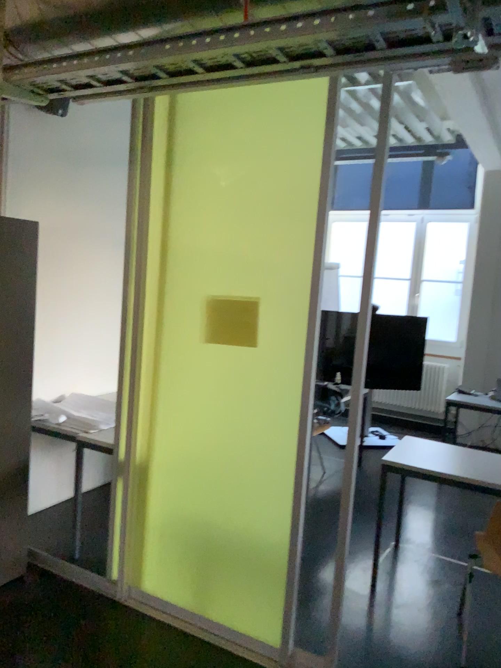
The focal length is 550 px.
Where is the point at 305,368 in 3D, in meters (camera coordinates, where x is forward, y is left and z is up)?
(2.34, -0.24, -0.17)

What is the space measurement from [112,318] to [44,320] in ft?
2.56

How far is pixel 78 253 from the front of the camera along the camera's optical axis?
155 inches

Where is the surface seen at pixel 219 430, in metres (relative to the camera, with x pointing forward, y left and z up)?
(2.55, 0.14, -0.48)

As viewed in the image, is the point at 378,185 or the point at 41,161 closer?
the point at 378,185

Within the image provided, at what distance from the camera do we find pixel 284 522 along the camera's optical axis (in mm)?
2383

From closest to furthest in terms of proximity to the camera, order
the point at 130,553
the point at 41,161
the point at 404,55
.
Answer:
the point at 404,55 → the point at 130,553 → the point at 41,161

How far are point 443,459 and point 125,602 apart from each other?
6.19ft

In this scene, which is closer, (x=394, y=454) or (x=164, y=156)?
(x=164, y=156)

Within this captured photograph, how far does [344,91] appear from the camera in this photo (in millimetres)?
2158

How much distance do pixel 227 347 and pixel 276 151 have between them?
2.88 ft

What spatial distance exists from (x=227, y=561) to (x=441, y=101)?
3.31 meters

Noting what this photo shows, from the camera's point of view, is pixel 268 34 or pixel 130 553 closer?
pixel 268 34

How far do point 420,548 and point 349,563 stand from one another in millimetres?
579

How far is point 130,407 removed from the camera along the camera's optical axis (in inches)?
109

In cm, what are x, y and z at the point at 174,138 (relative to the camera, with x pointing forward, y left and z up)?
(261, 35, 89)

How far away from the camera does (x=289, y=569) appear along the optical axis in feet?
7.84

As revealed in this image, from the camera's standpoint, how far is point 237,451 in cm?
250

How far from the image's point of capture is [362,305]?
7.29 ft

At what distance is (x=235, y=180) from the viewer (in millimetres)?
2463

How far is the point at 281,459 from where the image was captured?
2.39 meters

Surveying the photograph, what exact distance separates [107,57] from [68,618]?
2453 millimetres

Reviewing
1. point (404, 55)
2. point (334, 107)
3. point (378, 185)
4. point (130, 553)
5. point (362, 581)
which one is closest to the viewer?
point (404, 55)
